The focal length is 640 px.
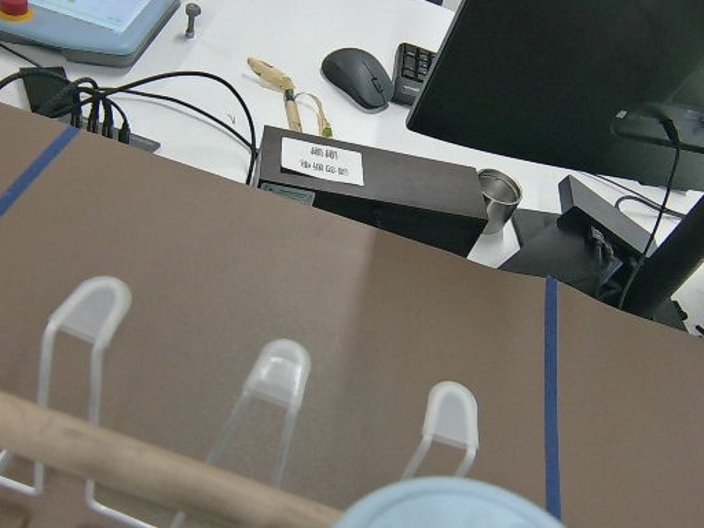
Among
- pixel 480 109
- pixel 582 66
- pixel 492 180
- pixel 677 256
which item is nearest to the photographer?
pixel 582 66

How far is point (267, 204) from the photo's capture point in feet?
1.640

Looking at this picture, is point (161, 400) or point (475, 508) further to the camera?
point (161, 400)

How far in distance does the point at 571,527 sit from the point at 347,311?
0.198 meters

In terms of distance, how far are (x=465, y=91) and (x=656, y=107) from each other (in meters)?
0.173

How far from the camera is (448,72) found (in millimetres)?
511

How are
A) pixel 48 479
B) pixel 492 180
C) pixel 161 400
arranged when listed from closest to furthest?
pixel 48 479 → pixel 161 400 → pixel 492 180

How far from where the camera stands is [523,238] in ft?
2.346

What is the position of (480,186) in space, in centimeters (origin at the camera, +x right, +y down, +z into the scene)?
(13.4, -8.1, 65.4)

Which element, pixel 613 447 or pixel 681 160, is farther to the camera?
pixel 681 160

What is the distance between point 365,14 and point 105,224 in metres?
0.664

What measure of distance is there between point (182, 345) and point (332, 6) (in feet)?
2.347

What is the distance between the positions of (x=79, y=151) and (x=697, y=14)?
18.97 inches

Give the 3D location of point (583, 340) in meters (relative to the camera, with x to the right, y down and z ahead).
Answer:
(0.182, 0.060, 0.494)

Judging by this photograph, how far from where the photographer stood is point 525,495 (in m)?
0.397

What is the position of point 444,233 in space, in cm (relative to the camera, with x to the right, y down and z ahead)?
(9.3, -3.1, 63.1)

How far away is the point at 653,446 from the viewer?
1.468ft

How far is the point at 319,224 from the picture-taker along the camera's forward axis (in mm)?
501

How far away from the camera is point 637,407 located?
1.531 feet

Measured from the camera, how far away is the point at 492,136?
565mm

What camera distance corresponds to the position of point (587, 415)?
0.449m

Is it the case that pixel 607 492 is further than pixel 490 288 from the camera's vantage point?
No

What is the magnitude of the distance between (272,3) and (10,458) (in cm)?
75.3
